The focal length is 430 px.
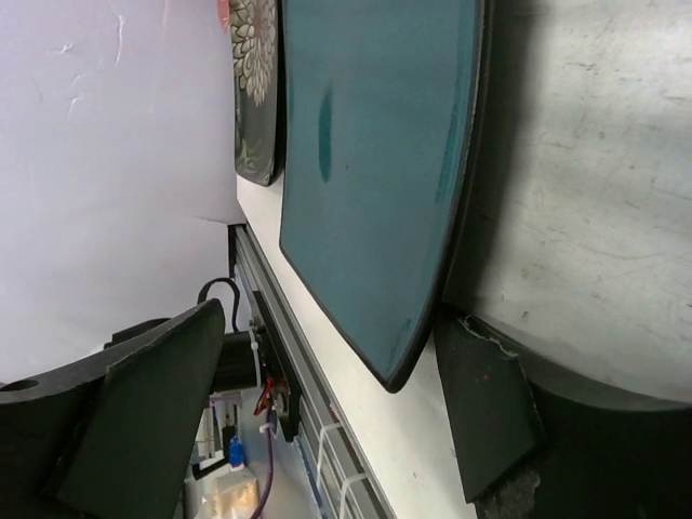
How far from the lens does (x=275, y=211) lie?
40.4 cm

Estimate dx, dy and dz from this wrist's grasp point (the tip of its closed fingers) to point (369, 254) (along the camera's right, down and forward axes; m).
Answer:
(0.016, -0.021, 0.024)

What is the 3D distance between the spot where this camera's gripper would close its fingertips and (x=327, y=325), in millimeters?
135

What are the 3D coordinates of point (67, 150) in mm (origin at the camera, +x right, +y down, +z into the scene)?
(-390, -161, 586)

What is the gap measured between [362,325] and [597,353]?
3.65 inches

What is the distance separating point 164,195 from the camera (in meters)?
0.652

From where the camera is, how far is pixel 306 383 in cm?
35.8

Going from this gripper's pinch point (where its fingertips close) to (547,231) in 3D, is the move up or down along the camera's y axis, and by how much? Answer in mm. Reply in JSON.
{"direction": "up", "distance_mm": 25}

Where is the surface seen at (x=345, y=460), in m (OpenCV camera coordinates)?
(-0.001, 0.133, 0.288)

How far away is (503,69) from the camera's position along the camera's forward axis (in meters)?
0.114

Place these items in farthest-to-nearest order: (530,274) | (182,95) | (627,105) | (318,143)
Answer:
(182,95)
(318,143)
(530,274)
(627,105)

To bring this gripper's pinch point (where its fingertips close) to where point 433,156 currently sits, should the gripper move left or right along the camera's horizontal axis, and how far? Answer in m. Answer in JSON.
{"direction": "right", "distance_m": 0.033}

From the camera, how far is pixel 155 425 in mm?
95

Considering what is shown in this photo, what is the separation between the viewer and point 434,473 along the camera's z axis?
0.166 metres

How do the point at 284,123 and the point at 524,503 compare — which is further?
the point at 284,123

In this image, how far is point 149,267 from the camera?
0.687 meters

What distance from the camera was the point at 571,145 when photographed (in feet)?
0.317

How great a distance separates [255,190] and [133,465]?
0.437 meters

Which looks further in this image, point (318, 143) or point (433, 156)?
point (318, 143)

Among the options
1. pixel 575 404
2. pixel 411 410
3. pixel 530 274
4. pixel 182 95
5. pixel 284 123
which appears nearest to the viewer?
pixel 575 404

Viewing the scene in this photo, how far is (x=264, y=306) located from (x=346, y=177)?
324 millimetres

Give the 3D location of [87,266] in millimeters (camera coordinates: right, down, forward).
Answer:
(-403, 1, 652)

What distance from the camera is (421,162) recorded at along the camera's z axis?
0.136 metres

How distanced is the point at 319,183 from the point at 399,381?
0.403 feet

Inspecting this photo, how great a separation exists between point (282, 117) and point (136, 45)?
17.12 inches

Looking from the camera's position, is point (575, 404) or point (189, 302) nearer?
point (575, 404)
